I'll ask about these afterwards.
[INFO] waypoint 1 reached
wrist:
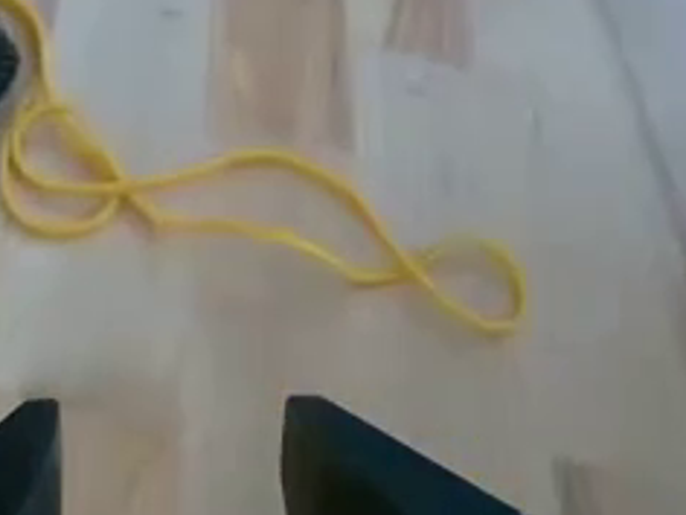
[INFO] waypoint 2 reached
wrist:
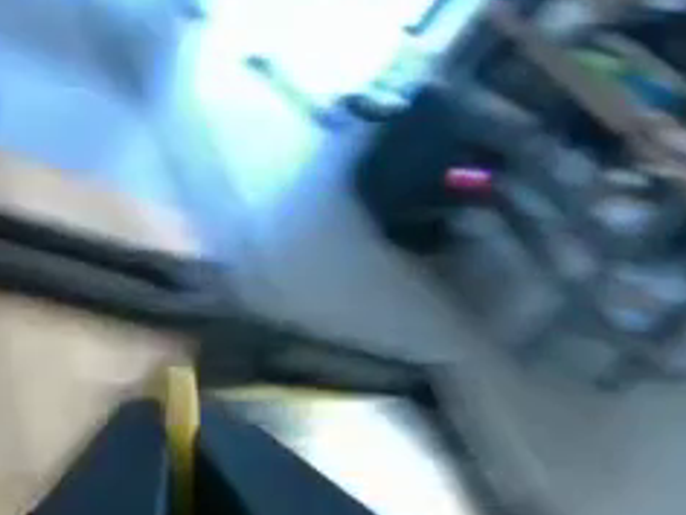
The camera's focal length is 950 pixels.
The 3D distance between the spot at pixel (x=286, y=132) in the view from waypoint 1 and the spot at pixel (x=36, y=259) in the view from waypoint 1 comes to three inches.
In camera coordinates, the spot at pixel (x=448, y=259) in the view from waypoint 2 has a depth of one hundred forty-eight inches.
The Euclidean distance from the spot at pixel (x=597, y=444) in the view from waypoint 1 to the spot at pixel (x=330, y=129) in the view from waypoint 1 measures four inches.
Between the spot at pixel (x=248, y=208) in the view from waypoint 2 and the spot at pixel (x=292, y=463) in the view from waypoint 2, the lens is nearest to the spot at pixel (x=292, y=463) in the view from waypoint 2.
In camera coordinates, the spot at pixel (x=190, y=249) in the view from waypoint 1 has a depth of nine inches.
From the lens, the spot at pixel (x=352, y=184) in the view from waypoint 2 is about one hundred fifty-one inches away.
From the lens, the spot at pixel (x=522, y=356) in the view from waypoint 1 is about ten inches away.
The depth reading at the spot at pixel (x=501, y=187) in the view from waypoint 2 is one hundred forty-three inches.
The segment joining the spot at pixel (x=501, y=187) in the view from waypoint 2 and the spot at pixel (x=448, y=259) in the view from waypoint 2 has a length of thirteen inches.
